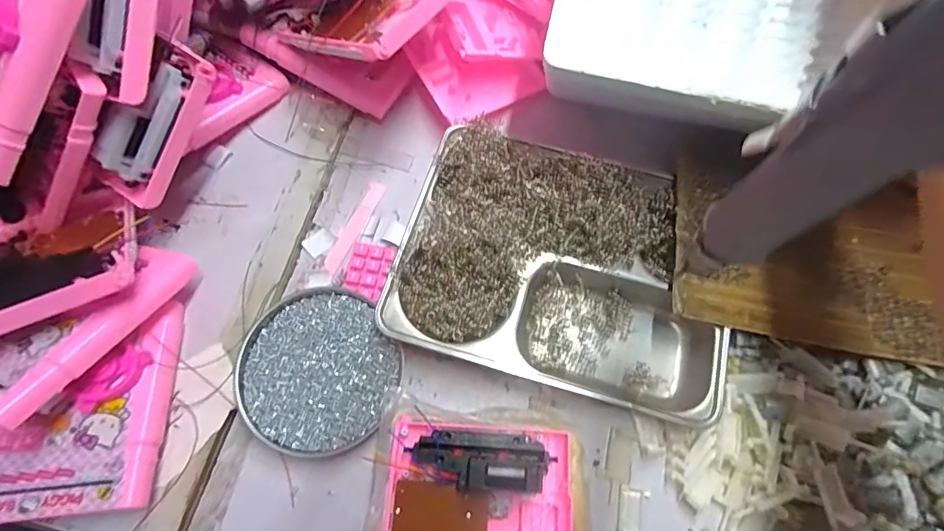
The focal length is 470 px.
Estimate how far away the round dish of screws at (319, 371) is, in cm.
39.3
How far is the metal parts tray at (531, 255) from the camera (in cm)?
40.6
